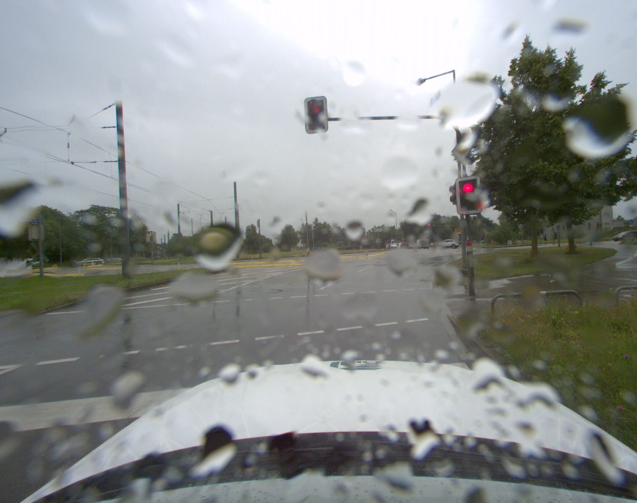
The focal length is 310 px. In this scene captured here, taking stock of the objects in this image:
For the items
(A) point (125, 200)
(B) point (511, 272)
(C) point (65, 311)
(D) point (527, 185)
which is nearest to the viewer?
(C) point (65, 311)

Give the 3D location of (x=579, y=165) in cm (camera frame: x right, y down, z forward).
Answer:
(1154, -375, 1240)

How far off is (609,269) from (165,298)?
16032 millimetres

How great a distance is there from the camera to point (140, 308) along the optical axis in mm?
8346

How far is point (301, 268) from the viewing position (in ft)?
61.6

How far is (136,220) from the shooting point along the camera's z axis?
257 ft

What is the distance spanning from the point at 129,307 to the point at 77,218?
88.6 metres

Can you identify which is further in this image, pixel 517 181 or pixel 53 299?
pixel 517 181

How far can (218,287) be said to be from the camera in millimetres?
11735

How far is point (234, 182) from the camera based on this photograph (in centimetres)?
3608

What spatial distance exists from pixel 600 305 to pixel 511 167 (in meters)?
13.9

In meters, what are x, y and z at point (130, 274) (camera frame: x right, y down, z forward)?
(-8.73, 1.04, 15.74)

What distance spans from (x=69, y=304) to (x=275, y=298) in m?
5.33

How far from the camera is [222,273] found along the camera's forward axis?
17730 mm

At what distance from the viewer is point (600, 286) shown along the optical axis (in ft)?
25.0

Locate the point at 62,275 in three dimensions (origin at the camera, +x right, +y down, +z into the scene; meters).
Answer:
(-17.81, 1.59, 24.09)

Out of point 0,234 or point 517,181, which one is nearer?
point 517,181

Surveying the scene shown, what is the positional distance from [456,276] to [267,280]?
7751 millimetres

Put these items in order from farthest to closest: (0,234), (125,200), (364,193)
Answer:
(0,234) > (364,193) > (125,200)

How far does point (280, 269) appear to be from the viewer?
61.4ft

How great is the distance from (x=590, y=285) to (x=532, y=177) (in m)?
7.25

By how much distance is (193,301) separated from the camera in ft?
29.4

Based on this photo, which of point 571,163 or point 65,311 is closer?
point 65,311
